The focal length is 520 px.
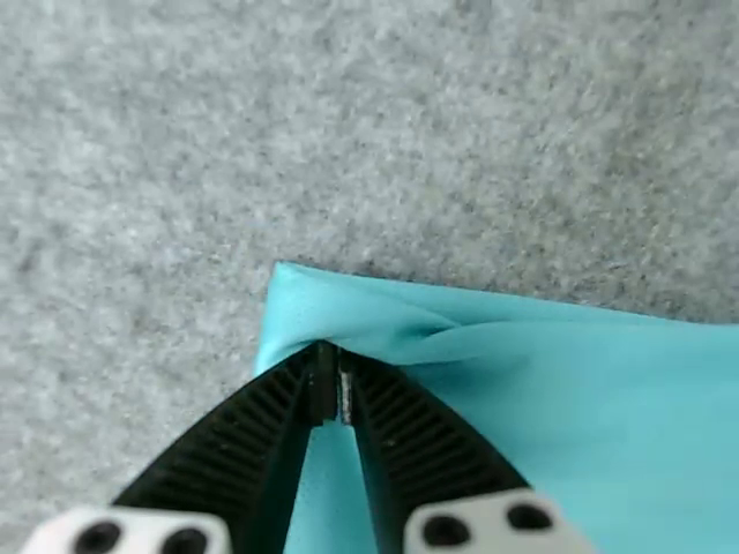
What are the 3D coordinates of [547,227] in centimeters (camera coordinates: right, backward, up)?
(4.2, -11.4, 0.9)

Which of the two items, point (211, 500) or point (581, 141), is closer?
point (211, 500)

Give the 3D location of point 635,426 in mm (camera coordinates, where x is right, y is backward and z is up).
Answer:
(67, -126, -38)

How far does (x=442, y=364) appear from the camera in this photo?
0.120 m

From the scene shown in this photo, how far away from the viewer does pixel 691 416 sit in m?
0.126

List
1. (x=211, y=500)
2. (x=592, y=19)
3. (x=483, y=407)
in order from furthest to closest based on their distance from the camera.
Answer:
(x=483, y=407)
(x=592, y=19)
(x=211, y=500)

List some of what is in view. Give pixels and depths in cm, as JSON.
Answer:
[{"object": "teal shirt", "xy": [554, 398], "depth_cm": 12.3}]

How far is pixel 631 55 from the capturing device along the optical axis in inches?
4.09

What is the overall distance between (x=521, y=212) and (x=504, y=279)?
0.015m

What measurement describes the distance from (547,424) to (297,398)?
62mm

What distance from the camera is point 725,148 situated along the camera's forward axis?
111 millimetres

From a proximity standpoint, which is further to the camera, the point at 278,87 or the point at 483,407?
the point at 483,407

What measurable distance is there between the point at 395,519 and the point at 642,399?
0.076m

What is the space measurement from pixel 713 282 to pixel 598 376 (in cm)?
3.4

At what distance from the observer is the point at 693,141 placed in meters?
0.110

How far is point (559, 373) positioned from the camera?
12.1cm

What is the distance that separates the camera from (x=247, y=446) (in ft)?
0.302

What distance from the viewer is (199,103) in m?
0.102
